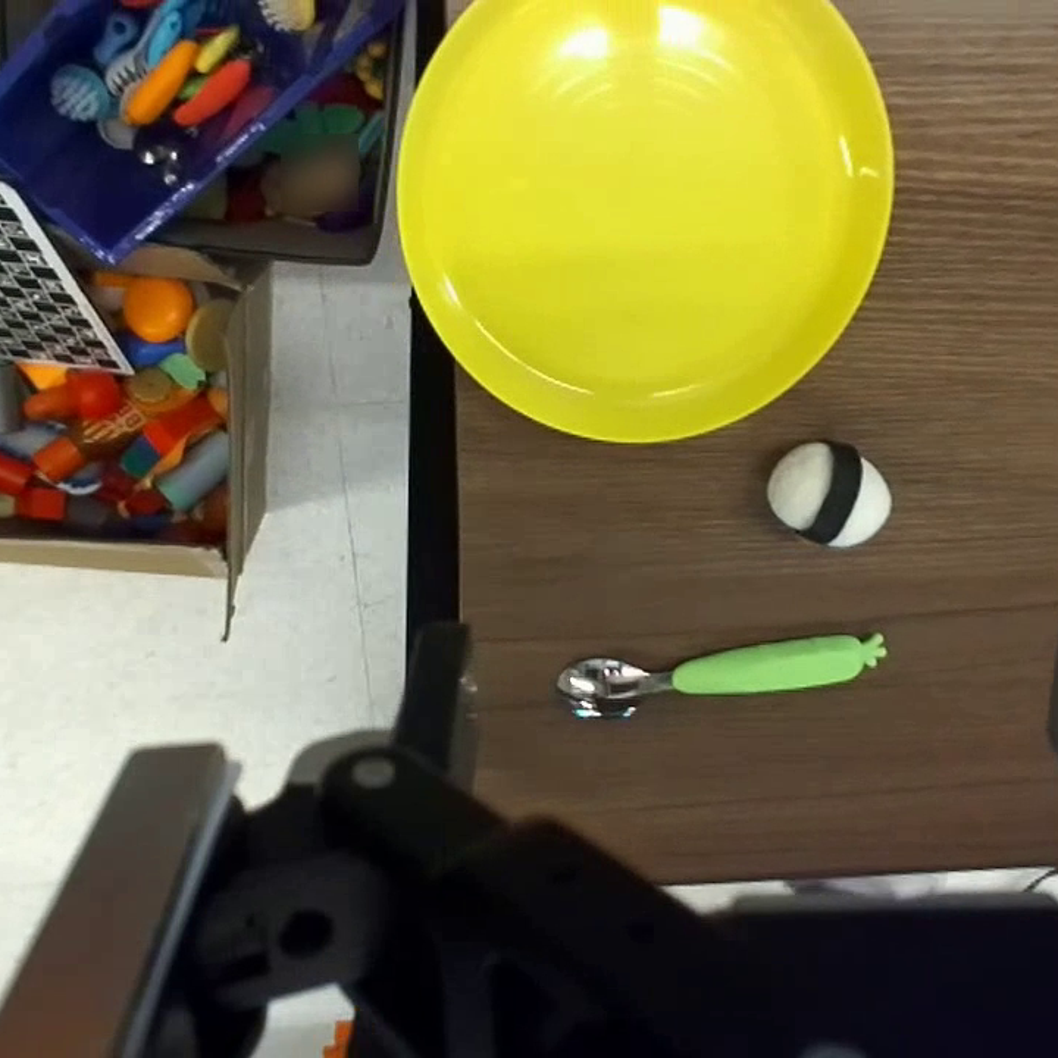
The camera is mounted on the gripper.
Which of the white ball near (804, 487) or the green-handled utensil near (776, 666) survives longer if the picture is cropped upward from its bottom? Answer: the white ball
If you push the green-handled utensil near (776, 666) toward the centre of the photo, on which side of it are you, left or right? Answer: right
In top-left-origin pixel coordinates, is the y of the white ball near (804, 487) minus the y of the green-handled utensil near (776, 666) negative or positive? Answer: negative
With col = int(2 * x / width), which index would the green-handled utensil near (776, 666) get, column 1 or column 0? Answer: column 1
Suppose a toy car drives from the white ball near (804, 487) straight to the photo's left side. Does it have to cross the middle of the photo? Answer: yes
